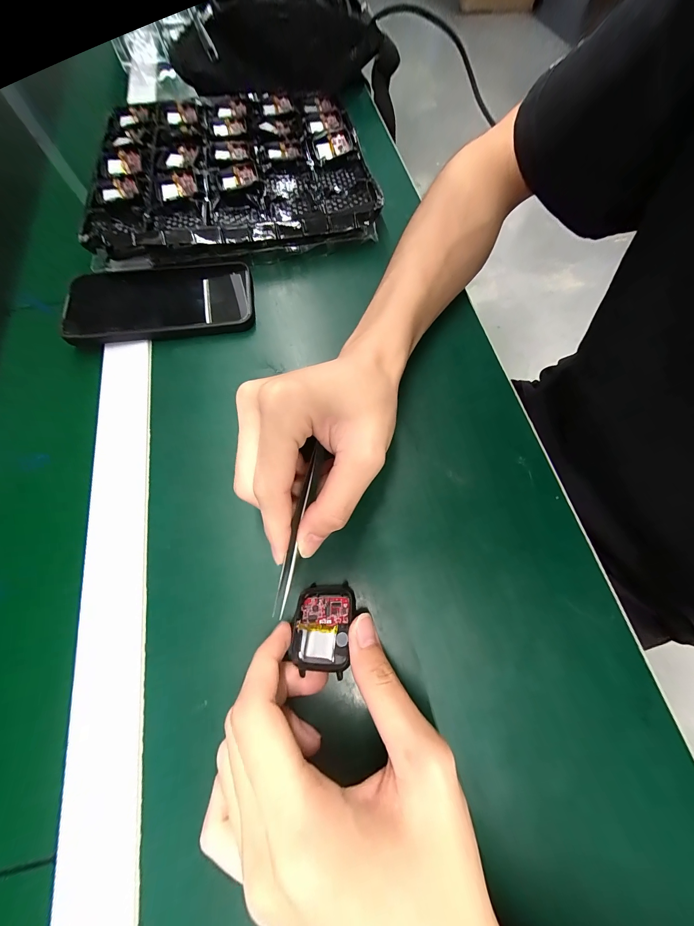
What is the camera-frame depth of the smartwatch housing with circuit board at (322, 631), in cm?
18.3
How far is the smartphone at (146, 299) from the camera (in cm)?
28.2
